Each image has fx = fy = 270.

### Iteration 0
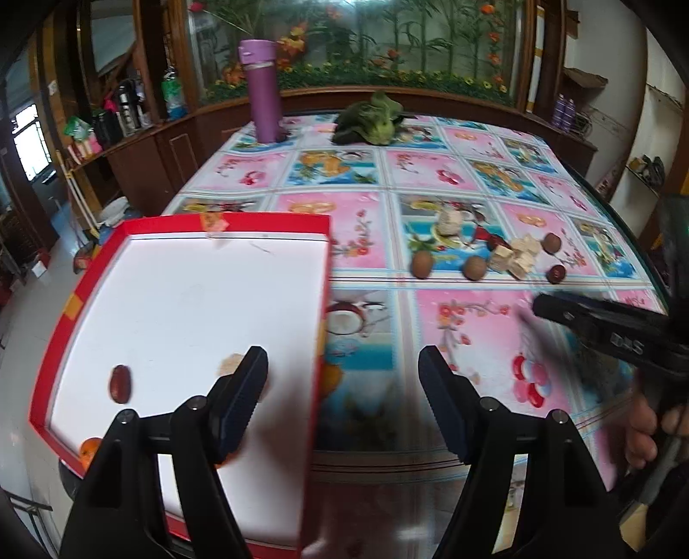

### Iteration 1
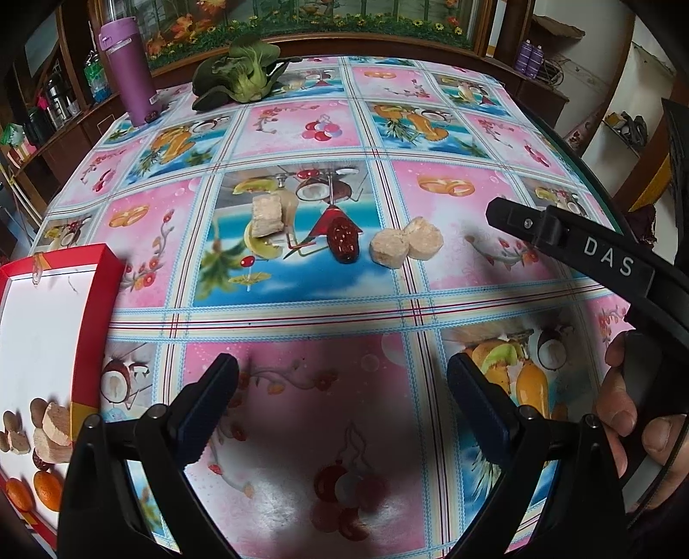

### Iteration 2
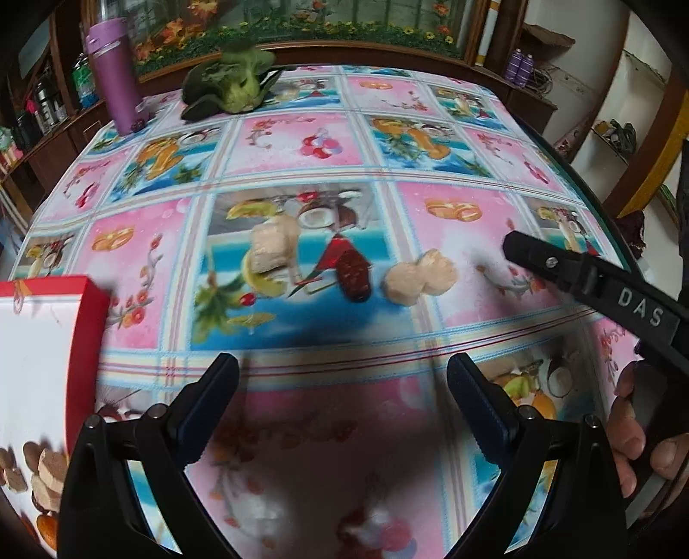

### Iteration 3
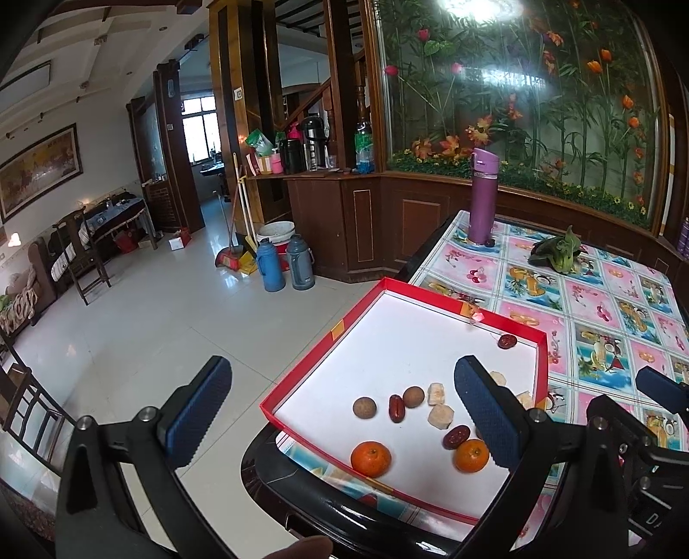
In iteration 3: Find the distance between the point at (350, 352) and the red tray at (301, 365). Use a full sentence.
From the point at (350, 352) to the red tray at (301, 365) it is 6.8 cm.
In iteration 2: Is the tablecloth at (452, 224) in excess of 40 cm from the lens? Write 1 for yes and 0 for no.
0
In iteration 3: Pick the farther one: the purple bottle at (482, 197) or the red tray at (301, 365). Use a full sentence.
Seen from the camera, of the purple bottle at (482, 197) and the red tray at (301, 365) the further one is the purple bottle.
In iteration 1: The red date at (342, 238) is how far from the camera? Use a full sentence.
Looking through the camera, the red date at (342, 238) is about 15.3 cm away.
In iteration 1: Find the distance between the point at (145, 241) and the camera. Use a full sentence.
The distance between the lens and the point at (145, 241) is 16.6 cm.
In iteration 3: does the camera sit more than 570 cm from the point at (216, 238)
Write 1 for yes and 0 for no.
0
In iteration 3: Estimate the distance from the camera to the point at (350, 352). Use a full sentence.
The picture puts the point at (350, 352) at a depth of 31.2 cm.
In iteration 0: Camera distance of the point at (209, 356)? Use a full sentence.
Seen from the camera, the point at (209, 356) lies at a depth of 16.7 cm.
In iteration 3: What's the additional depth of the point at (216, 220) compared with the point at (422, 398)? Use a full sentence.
The camera's distance to the point at (216, 220) is greater than its distance to the point at (422, 398) by 310.2 cm.
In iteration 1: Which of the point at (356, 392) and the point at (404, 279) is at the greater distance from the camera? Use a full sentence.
Of the point at (356, 392) and the point at (404, 279), the more distant from the viewpoint is the point at (404, 279).
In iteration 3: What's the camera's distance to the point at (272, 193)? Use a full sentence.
Relative to the camera, the point at (272, 193) sits at a depth of 200.8 cm.
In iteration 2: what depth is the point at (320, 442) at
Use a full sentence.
The point at (320, 442) appears at a camera distance of 10.7 cm.
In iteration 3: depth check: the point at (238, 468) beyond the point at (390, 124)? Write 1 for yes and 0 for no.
0
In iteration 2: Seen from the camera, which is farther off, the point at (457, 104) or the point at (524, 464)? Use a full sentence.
For the point at (457, 104) versus the point at (524, 464), the deeper object is the point at (457, 104).
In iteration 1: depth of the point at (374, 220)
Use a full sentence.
The distance from the camera to the point at (374, 220) is 17.6 cm.
